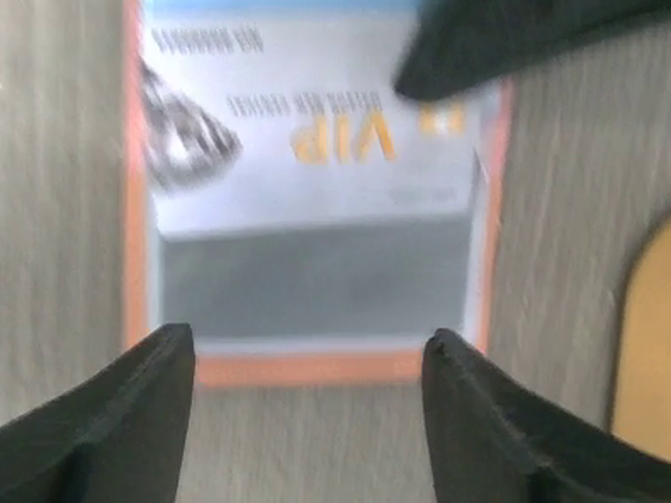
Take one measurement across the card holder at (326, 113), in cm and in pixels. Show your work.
Actual size ≈ 10.5 cm
Edges: (126, 113), (508, 113)
Size in pixels = 508 - 126 = 382 px
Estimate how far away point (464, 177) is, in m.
0.21
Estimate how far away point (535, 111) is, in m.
0.21
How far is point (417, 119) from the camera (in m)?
0.20
